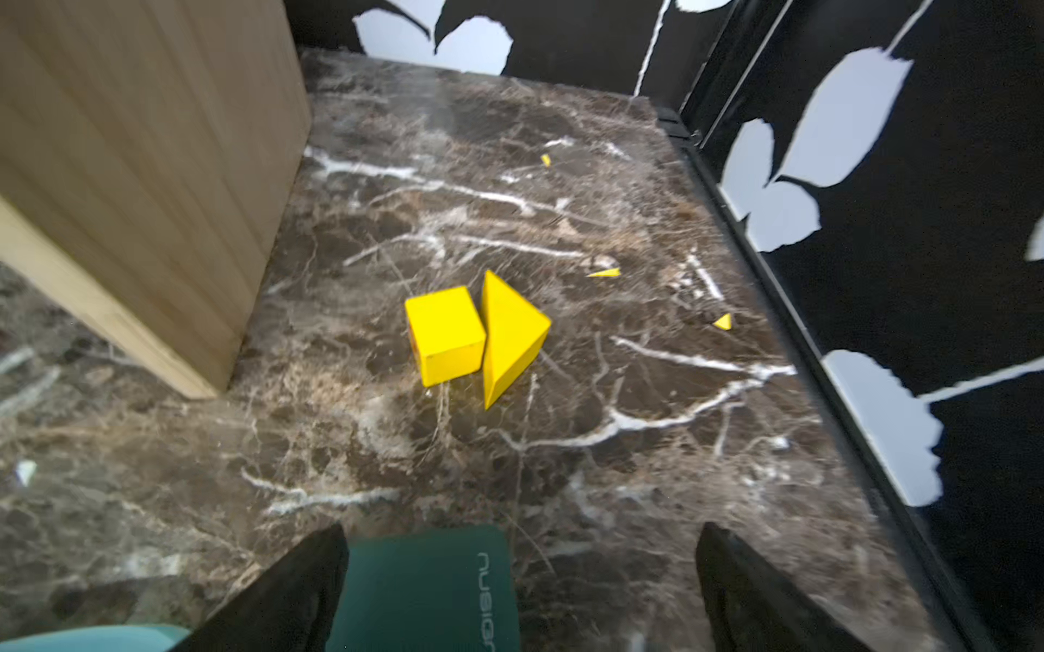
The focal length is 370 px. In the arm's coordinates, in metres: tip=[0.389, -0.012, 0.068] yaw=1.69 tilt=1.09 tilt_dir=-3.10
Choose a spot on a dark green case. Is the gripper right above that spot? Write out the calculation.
Dark green case: pixel (430, 587)
Spot straight below the gripper: (502, 558)
Offset right in the image ≈ -0.022 m
Offset up in the image ≈ -0.008 m
Image right, in the arm's axes = (cos(yaw), sin(yaw)) = (cos(1.69), sin(1.69)) = (-0.119, 0.993)
Image up, in the arm's axes = (-sin(yaw), cos(yaw)) = (-0.993, -0.119)
Move = offset right × image right + offset up × image up = -0.022 × (-0.119, 0.993) + (-0.008) × (-0.993, -0.119) = (0.011, -0.021) m
Goal = tip + move = (0.389, -0.012) + (0.011, -0.021) = (0.400, -0.033) m
Length of the move = √(0.011² + (-0.021)²) = 0.024 m
Lined up (within 0.02 m)? 0.024 ≥ 0.02, so no
